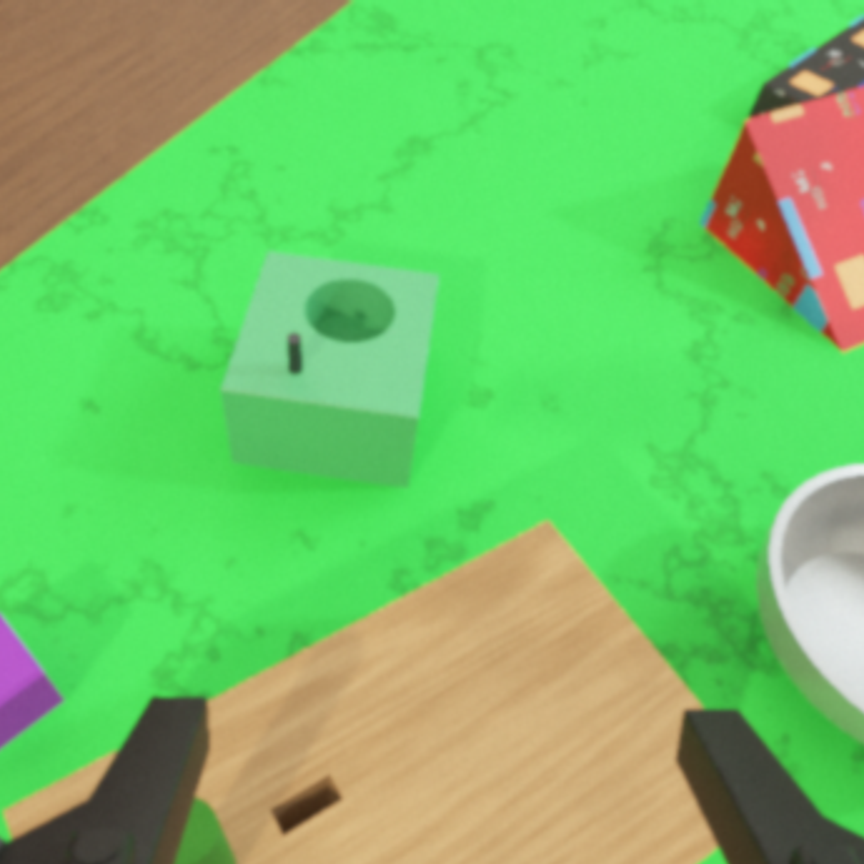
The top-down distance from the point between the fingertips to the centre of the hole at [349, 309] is 18.4 cm.
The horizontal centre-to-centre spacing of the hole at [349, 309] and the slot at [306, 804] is 17.5 cm.
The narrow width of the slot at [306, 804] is 0.7 cm.
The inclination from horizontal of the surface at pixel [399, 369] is 0 degrees.
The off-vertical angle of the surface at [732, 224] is 0 degrees.
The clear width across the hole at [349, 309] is 3.4 cm.
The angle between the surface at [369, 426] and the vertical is 0 degrees.
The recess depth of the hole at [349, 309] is 1.9 cm.
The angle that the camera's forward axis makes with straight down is 38 degrees.
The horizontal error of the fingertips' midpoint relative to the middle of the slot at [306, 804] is 2.3 cm.
